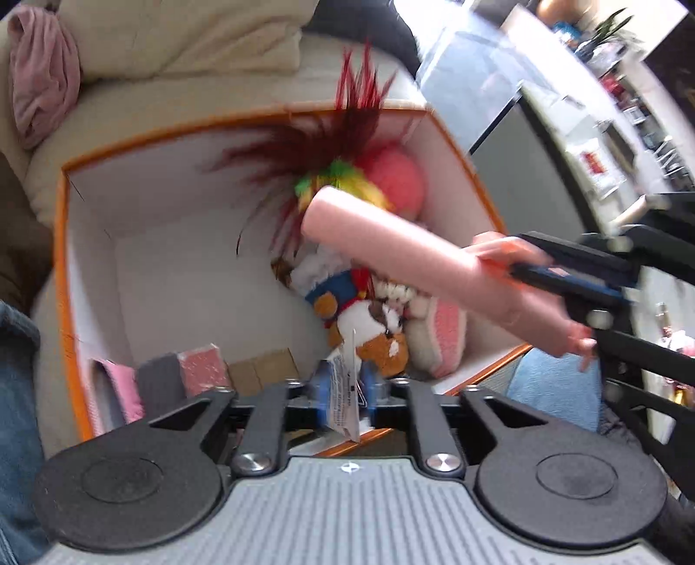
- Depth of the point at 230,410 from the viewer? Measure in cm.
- Somewhere near 8.5 cm.
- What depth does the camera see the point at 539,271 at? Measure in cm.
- Around 16.0 cm.
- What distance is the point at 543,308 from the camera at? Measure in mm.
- It's roughly 181 mm from the lens.
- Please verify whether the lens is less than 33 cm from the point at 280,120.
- yes
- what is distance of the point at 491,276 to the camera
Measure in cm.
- Around 17.4 cm.
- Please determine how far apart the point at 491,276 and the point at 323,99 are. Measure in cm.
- My estimate is 29.2 cm.
